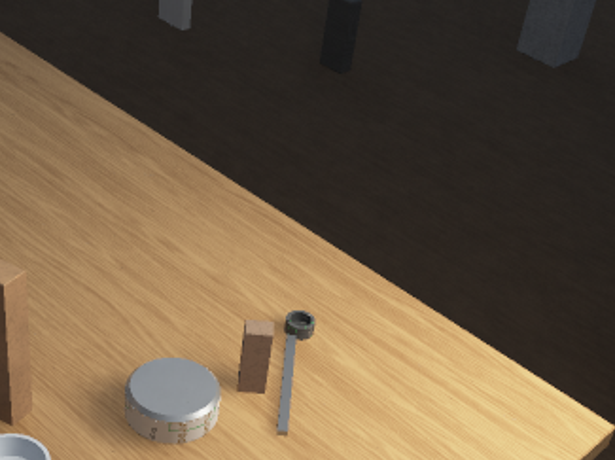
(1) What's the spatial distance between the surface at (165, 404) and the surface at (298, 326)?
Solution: 19.4 cm.
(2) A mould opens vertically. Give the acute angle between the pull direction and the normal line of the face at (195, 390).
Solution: 0 deg.
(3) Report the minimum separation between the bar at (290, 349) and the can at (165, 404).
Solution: 5.5 cm.
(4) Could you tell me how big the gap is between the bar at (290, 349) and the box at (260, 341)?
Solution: 1.5 cm.
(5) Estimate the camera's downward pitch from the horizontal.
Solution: 33 deg.
